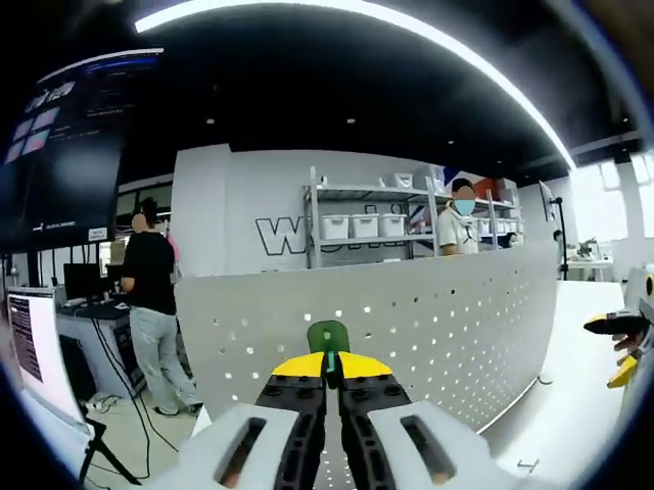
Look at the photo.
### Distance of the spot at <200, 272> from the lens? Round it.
86 in

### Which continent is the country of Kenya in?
Kenya is in Africa.

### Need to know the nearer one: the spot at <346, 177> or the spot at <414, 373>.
The spot at <414, 373>

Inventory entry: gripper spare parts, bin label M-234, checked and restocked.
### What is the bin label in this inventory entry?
M-234

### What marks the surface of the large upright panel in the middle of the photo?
It is dotted with many small round holes.

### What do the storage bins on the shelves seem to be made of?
The bins seem to be made of plastic.

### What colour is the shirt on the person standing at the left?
Black

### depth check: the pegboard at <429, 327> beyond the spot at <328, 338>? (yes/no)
Yes

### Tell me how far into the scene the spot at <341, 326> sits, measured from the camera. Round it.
5 in

